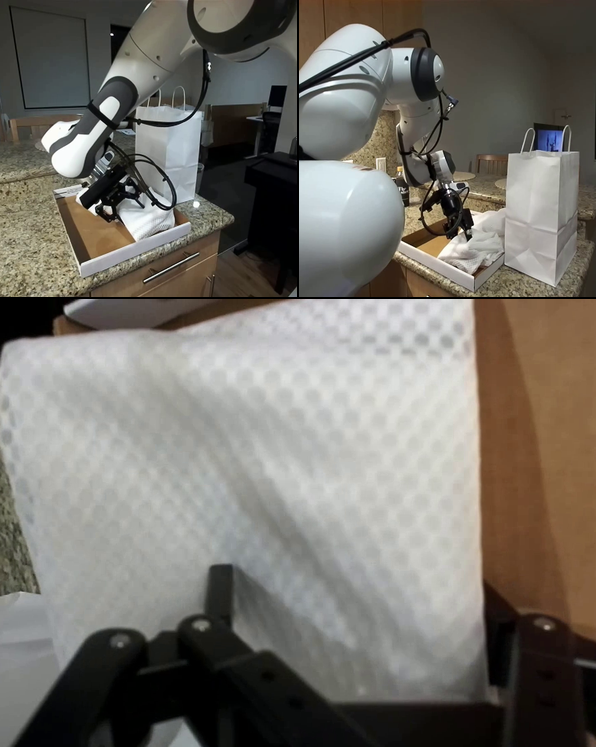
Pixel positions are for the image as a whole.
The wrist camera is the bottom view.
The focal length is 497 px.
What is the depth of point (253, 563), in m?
0.15
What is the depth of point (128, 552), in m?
0.16
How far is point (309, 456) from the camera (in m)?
0.13
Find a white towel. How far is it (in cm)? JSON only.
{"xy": [288, 455], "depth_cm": 13.3}
